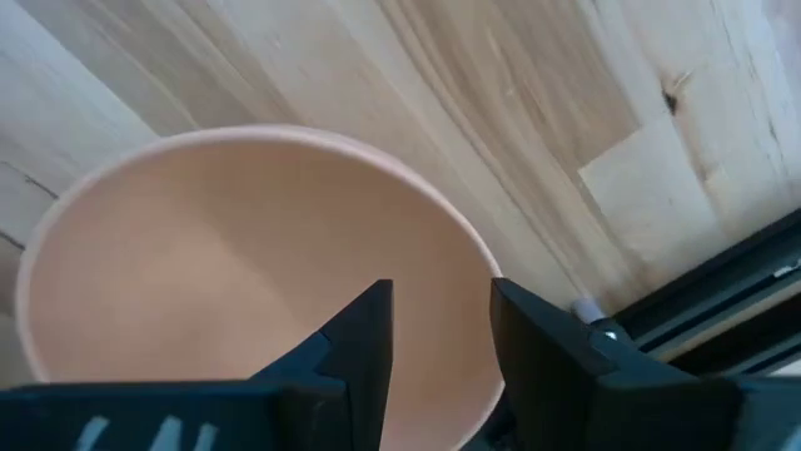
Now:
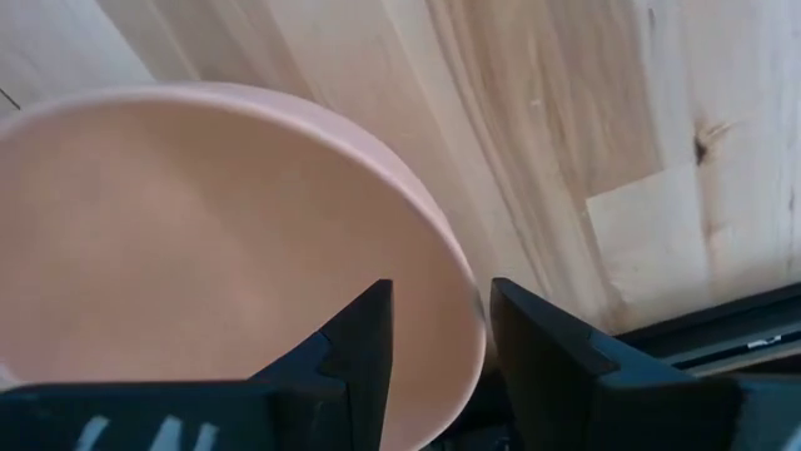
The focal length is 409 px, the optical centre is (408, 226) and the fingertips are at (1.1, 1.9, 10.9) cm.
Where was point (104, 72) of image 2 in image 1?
[118, 142]
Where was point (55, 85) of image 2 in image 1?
[83, 167]
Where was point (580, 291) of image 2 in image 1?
[598, 261]
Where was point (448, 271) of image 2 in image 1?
[473, 262]
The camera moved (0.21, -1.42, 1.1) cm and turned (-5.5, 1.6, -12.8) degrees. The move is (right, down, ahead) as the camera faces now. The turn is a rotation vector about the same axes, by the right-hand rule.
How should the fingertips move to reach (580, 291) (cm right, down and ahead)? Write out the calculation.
In image 1: (598, 261)
Lens distortion: small
Without the rotation = (598, 261) rotated by (5.5, -1.6, 12.8) degrees = (575, 261)
Disparity in y = 261 - 291 = -30 px
Pixels from centre = 261 - 226 = 35 px
Depth = (focal length * move down - pixels from centre * move ahead) / disparity = (409 * (-1.42) - 35 * 1.1) / (-30) = (-580.78 - 38.5) / (-30) = -619.28 / (-30) = 20.6 cm
Right of the camera = (x - centre x) * depth / focal length = (580 - 408) * 20.6 / 409 = 8.7 cm
Down from the camera = (y - centre y) * depth / focal length = (291 - 226) * 20.6 / 409 = 3.3 cm
From the fingertips = (right, down, depth) - fingertips = (8.7, 3.3, 20.6) - (1.1, 1.9, 10.9) = (7.6, 1.4, 9.7) cm
Would closing now pinch that exact spot? no
